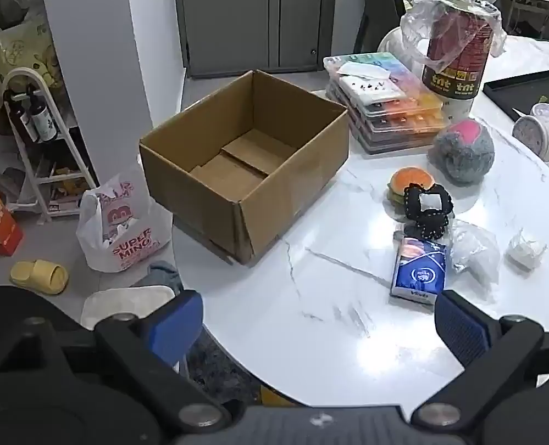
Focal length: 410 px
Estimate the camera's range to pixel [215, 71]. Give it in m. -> About 2.086 m.
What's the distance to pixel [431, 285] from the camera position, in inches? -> Looks like 15.4 in.
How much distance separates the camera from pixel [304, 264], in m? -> Close to 0.443 m.
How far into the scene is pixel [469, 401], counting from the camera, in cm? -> Approximately 6.0 cm.
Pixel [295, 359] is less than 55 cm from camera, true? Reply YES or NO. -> YES
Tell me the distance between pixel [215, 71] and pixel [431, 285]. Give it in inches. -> About 77.5 in, straight-line.
